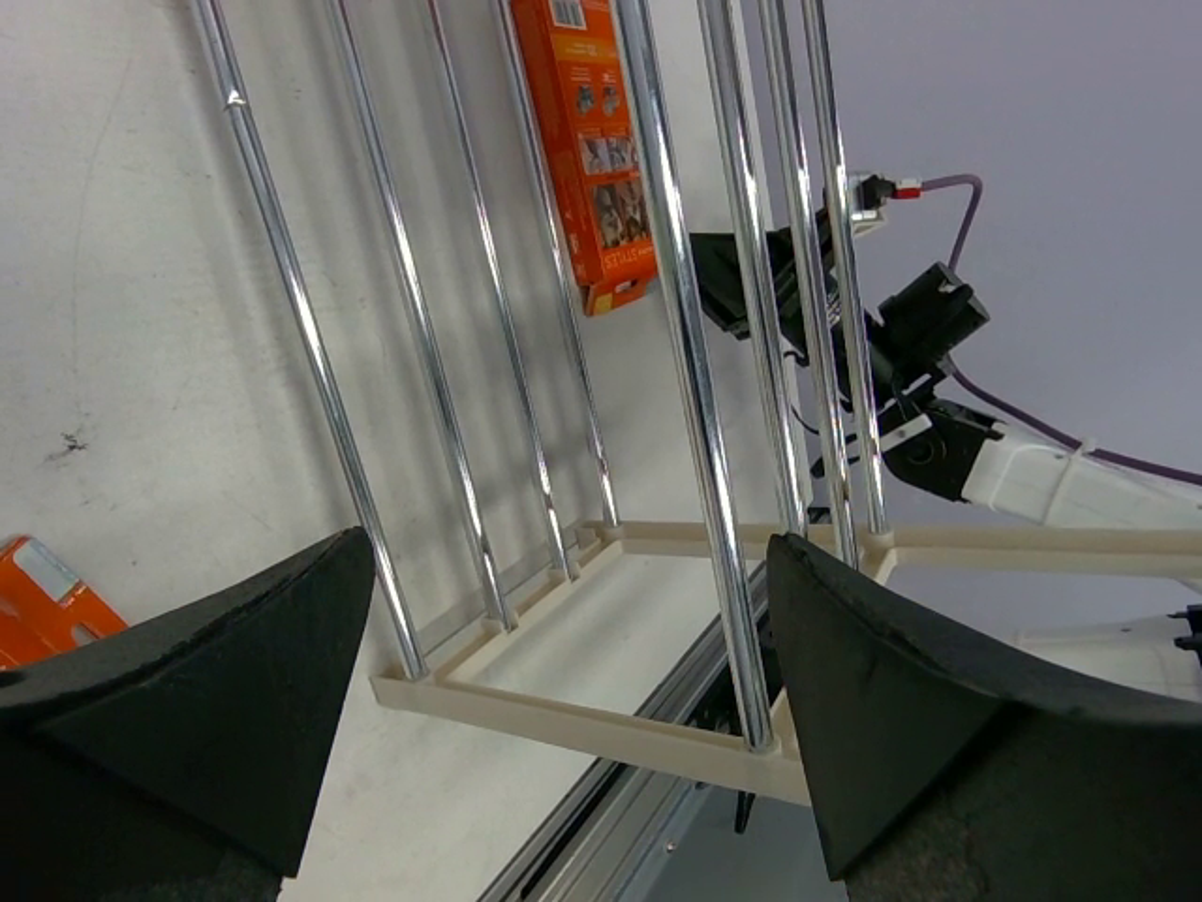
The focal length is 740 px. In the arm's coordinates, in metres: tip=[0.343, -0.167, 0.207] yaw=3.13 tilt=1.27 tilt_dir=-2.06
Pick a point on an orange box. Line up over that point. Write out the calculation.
Orange box: pixel (566, 36)
Spot straight below the gripper: (137, 544)
Offset right in the image ≈ 0.202 m
Offset up in the image ≈ 0.310 m
Image right, in the arm's axes = (cos(yaw), sin(yaw)) = (cos(3.13), sin(3.13)) = (-1.000, 0.012)
Image up, in the arm's axes = (-sin(yaw), cos(yaw)) = (-0.012, -1.000)
Move = offset right * image right + offset up * image up = 0.202 * (-1.000, 0.012) + 0.310 * (-0.012, -1.000) = (-0.206, -0.308) m
Target = tip + move = (0.343, -0.167) + (-0.206, -0.308) = (0.137, -0.475) m
Length of the move = sqrt((-0.206)^2 + (-0.308)^2) = 0.371 m
Already lined up (within 0.02 m)? 0.371 >= 0.02, so no
